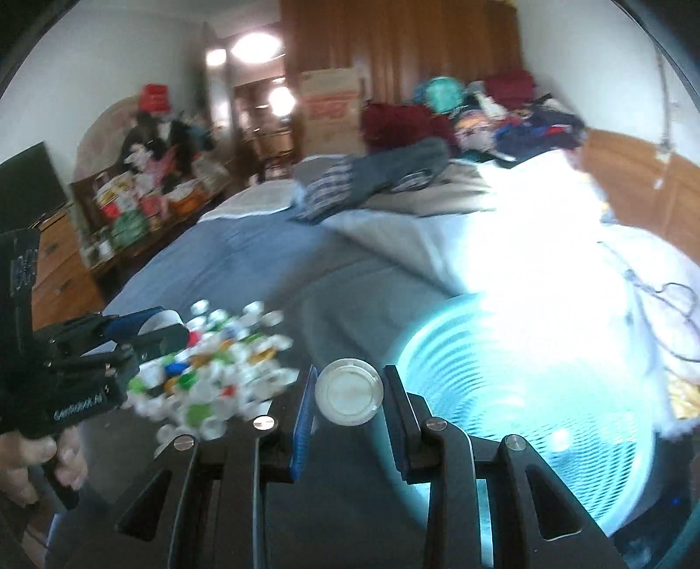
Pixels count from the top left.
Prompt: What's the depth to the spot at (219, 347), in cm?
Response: approximately 37.8 centimeters

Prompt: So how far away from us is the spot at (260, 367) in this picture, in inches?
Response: approximately 14.7 inches

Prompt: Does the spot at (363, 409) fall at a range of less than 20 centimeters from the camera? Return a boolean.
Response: true

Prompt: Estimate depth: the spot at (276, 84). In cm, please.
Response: approximately 236.2 centimeters

